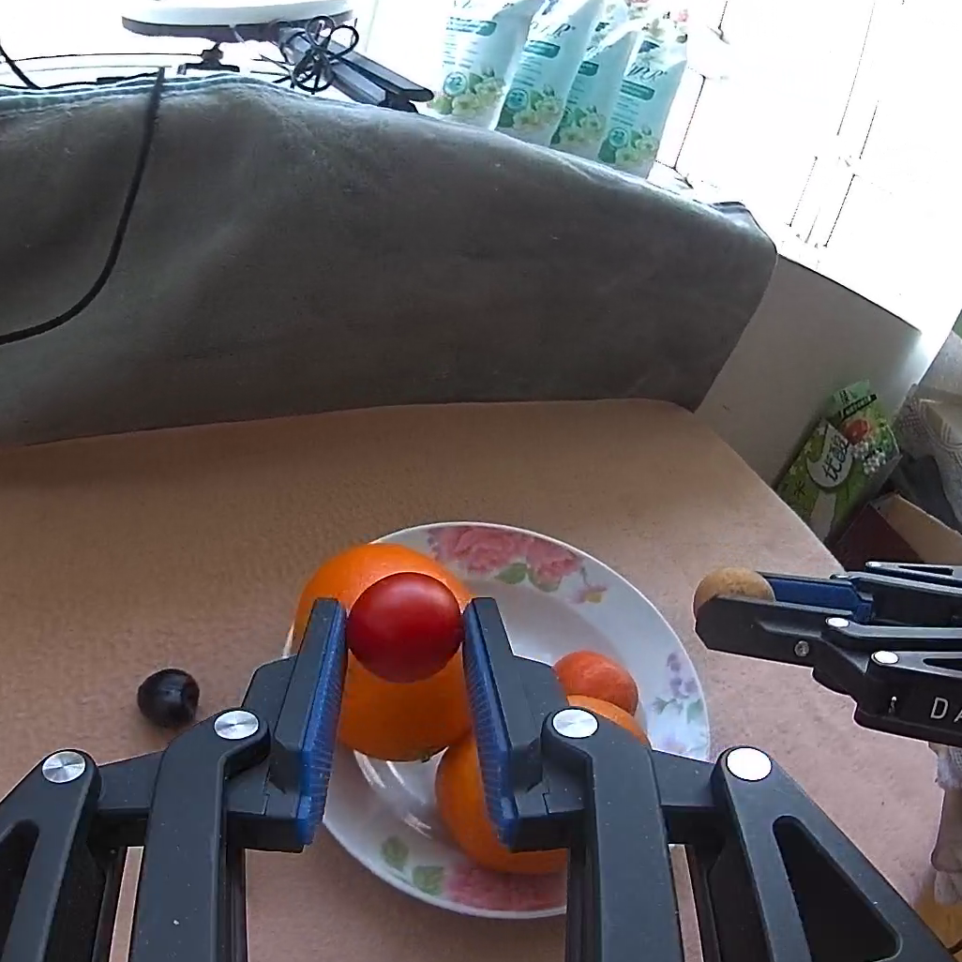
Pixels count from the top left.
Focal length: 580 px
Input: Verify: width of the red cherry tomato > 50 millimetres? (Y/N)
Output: N
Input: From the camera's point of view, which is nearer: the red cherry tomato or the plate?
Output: Between the red cherry tomato and the plate, the lens is nearest to the red cherry tomato.
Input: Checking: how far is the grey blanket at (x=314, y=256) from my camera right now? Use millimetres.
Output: Seen from the camera, the grey blanket lies at a depth of 262 millimetres.
